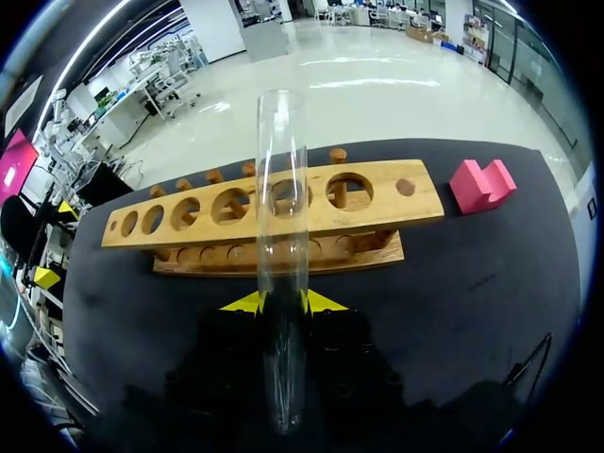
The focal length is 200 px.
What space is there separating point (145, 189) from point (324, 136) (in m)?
1.364

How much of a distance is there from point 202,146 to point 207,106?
0.925 meters

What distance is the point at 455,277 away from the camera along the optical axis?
0.124 metres

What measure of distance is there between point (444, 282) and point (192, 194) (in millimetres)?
201

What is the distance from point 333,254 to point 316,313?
0.074m

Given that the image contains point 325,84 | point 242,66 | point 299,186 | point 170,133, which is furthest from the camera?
point 242,66

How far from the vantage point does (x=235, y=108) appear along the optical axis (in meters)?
1.879

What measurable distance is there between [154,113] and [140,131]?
1.424 ft

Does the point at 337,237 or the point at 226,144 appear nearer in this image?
the point at 337,237

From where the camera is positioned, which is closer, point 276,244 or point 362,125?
point 276,244

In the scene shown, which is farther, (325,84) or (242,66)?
(242,66)

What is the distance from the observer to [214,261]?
0.540 feet

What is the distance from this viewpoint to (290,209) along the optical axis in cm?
8.2

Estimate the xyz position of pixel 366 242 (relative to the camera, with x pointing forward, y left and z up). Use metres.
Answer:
(0.146, -0.059, -0.017)

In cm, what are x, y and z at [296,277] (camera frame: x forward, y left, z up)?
(8.2, -0.3, -2.5)

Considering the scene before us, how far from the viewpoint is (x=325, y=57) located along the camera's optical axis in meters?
2.291

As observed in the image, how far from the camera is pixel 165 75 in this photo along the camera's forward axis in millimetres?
1989

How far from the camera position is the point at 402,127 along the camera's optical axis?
1319 millimetres

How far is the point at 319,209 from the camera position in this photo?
8.5cm

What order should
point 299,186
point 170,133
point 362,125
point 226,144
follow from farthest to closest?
point 170,133
point 226,144
point 362,125
point 299,186

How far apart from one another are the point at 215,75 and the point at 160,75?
1.058m

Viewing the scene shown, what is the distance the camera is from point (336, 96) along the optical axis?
1655mm

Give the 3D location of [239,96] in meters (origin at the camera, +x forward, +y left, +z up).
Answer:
(2.016, 0.604, 1.479)
